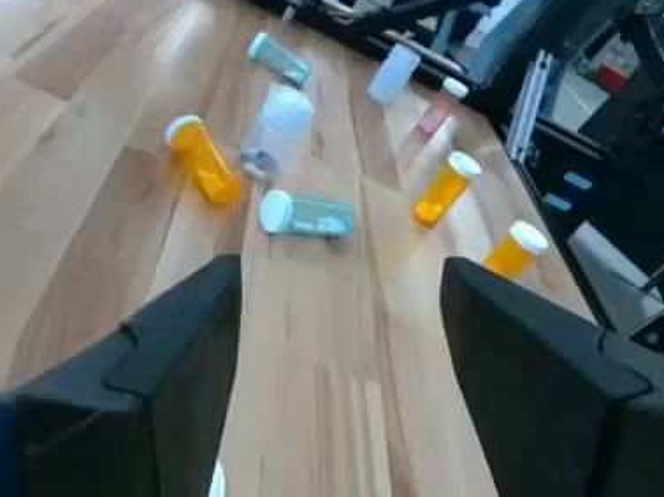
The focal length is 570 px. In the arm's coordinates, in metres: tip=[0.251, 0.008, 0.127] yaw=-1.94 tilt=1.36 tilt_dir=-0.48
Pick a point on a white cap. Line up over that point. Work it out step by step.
White cap: at (274, 213)
Spot straight below the gripper: below the picture
Offset right in the picture ≈ 0.038 m
Offset up in the picture ≈ 0.210 m
Picture right, in the arm's axes = (cos(yaw), sin(yaw)) = (cos(-1.94), sin(-1.94)) = (-0.361, -0.933)
Picture up, in the arm's axes = (-sin(yaw), cos(yaw)) = (0.933, -0.361)
Move = offset right · picture right + offset up · picture up = 0.038 · (-0.361, -0.933) + 0.210 · (0.933, -0.361) = (0.182, -0.111) m
Target = tip + move = (0.251, 0.008) + (0.182, -0.111) = (0.433, -0.103) m
Length of the move = √(0.182² + (-0.111)²) = 0.213 m
Lined up already (within 0.02 m)? 0.213 ≥ 0.02, so no
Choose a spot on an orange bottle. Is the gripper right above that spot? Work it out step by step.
Orange bottle: at (188, 143)
Spot straight below the gripper: below the picture
Offset right in the picture ≈ -0.027 m
Offset up in the picture ≈ 0.242 m
Picture right, in the arm's axes = (cos(yaw), sin(yaw)) = (cos(-1.94), sin(-1.94)) = (-0.361, -0.933)
Picture up, in the arm's axes = (-sin(yaw), cos(yaw)) = (0.933, -0.361)
Move = offset right · picture right + offset up · picture up = -0.027 · (-0.361, -0.933) + 0.242 · (0.933, -0.361) = (0.236, -0.062) m
Target = tip + move = (0.251, 0.008) + (0.236, -0.062) = (0.487, -0.054) m
Length of the move = √(0.236² + (-0.062)²) = 0.244 m
Lined up (within 0.02 m)? 0.244 ≥ 0.02, so no
